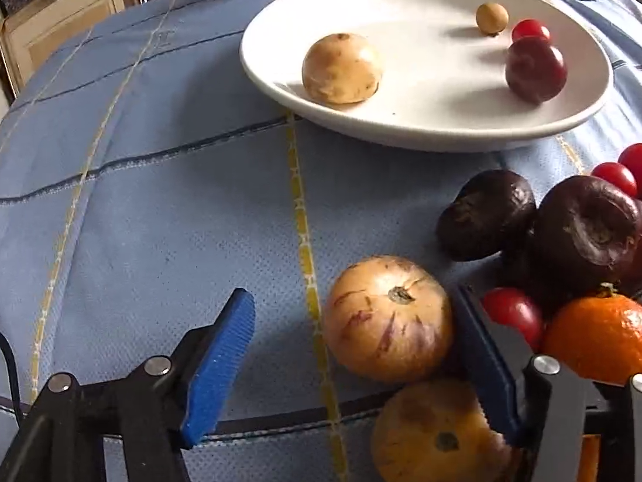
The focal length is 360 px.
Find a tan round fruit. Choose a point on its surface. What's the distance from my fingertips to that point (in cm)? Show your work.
Where the fingertips would meet: pixel (350, 299), depth ≈ 13.1 cm
Tan round fruit: pixel (342, 68), depth ≈ 17.9 cm
Forward = object depth - fingertip depth = 17.9 - 13.1 = 4.8 cm
Right of the fingertips ≈ -0.4 cm
Down from the fingertips ≈ -10.6 cm
Total distance = √(forward² + right² + down²) = √(4.8² + (-0.4)² + (-10.6)²) = 11.6 cm
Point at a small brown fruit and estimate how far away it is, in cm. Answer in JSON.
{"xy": [492, 17], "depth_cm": 24.2}
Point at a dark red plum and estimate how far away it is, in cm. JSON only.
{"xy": [536, 70], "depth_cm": 17.3}
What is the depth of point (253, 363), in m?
0.128
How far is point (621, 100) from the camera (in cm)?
21.2
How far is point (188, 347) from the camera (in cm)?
8.3
